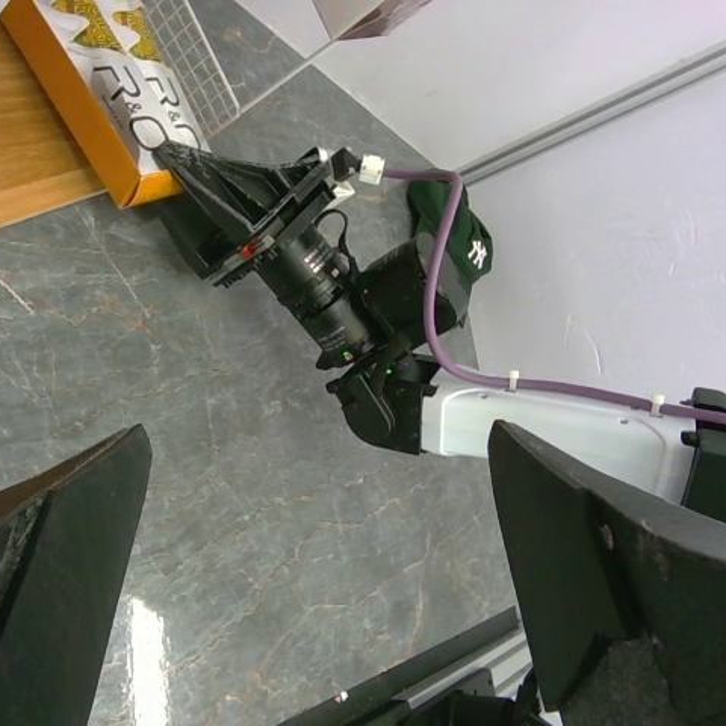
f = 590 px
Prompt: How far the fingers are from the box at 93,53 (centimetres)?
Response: 36.4

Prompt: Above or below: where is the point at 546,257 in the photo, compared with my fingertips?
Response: above

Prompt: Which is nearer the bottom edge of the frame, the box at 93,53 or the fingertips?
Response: the fingertips

